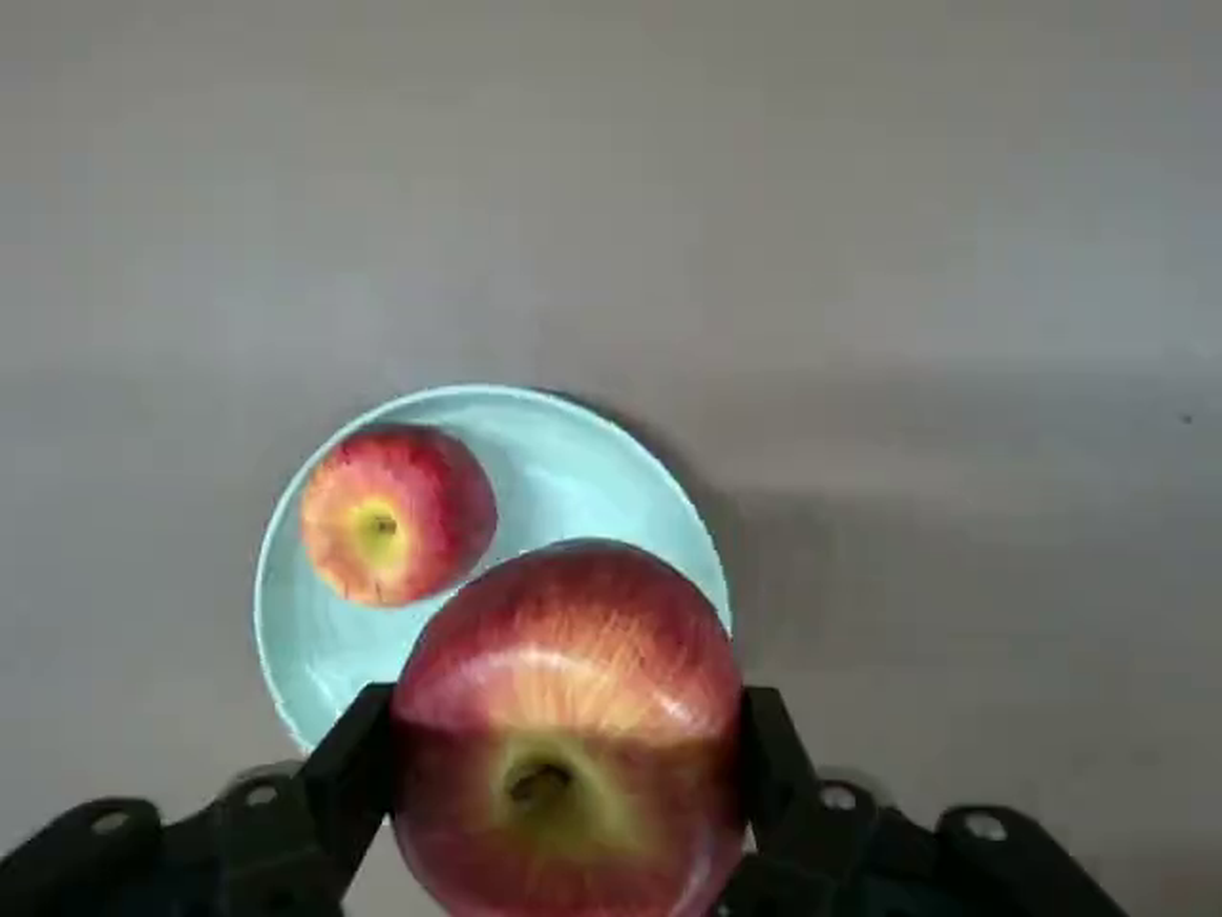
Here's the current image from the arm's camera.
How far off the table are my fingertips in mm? 162 mm.
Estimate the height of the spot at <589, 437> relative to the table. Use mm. 16 mm.
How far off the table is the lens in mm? 309 mm.
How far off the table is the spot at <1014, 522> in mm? 0 mm.
